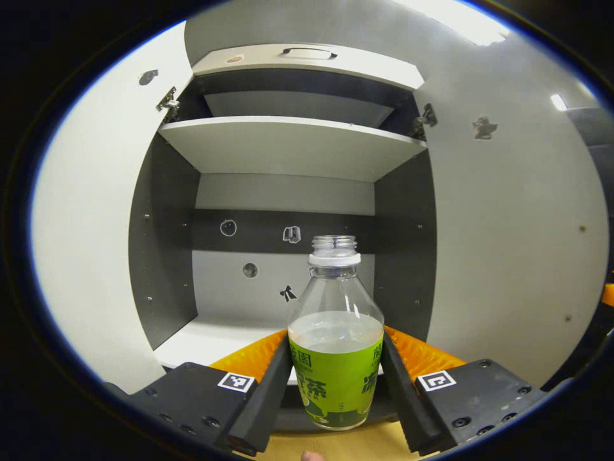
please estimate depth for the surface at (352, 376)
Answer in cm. 8.9 cm or so.
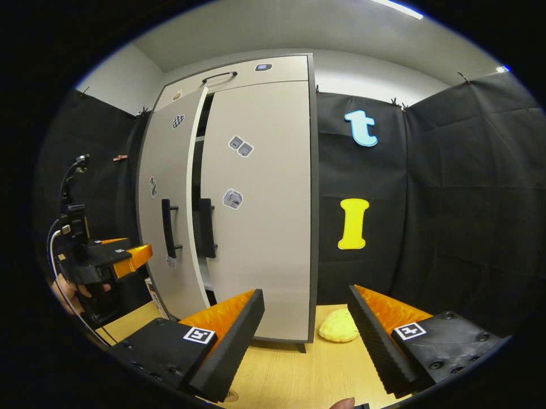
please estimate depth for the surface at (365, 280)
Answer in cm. 95.4 cm or so.
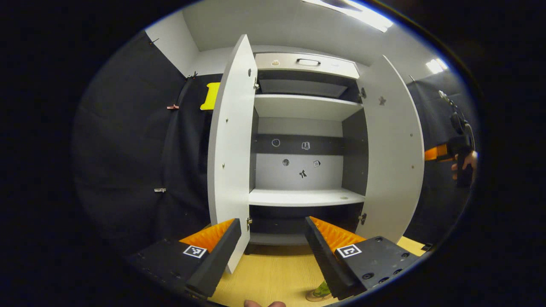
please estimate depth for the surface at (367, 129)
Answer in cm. 45.9 cm or so.
